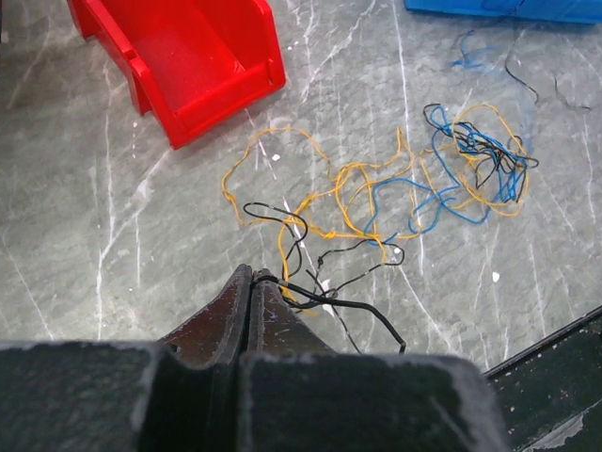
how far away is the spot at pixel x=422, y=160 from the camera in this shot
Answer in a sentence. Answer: Looking through the camera, the spot at pixel x=422, y=160 is about 0.422 m away.
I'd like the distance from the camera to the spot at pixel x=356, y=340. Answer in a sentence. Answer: Looking through the camera, the spot at pixel x=356, y=340 is about 0.356 m away.
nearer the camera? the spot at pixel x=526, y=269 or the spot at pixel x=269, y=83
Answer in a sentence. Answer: Measured from the camera, the closer of the spot at pixel x=526, y=269 and the spot at pixel x=269, y=83 is the spot at pixel x=269, y=83.
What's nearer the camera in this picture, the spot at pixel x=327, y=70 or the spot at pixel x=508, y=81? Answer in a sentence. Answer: Of the spot at pixel x=327, y=70 and the spot at pixel x=508, y=81, the lower depth value goes to the spot at pixel x=327, y=70.
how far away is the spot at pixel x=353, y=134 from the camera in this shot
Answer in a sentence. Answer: Relative to the camera, the spot at pixel x=353, y=134 sits at a depth of 0.406 m.
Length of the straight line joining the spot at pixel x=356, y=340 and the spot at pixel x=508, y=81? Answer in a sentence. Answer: A straight line from the spot at pixel x=356, y=340 to the spot at pixel x=508, y=81 would be 0.349 m long.
